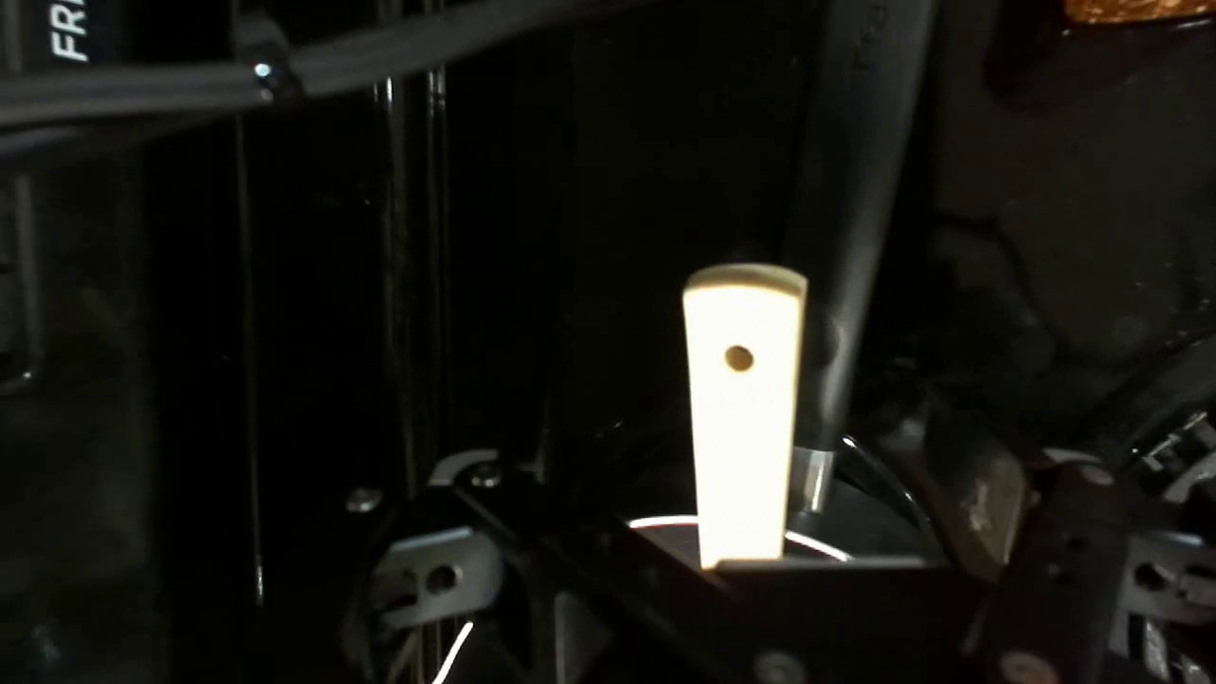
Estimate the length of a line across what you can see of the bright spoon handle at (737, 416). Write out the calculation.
Real span ≈ 2.5 cm
Edge pixels: (691, 416), (796, 416)
Apparent span = 796 − 691 = 105 px
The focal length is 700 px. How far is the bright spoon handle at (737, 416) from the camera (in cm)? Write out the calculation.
Depth = focal length × real span / apparent span = 700 × 2.5 / 105 = 16.7 cm
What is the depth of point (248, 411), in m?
0.267
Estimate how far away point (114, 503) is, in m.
0.199
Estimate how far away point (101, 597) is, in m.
0.198
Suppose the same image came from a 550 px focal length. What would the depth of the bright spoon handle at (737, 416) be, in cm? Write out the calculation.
Depth = focal length × real span / apparent span = 550 × 2.5 / 105 = 13.1 cm
